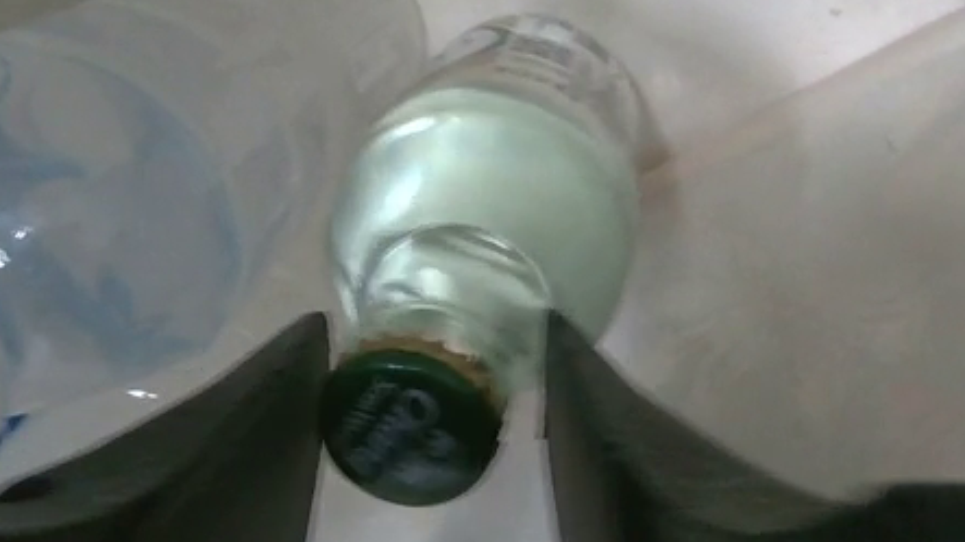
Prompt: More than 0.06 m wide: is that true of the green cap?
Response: no

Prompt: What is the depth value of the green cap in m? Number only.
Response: 0.120

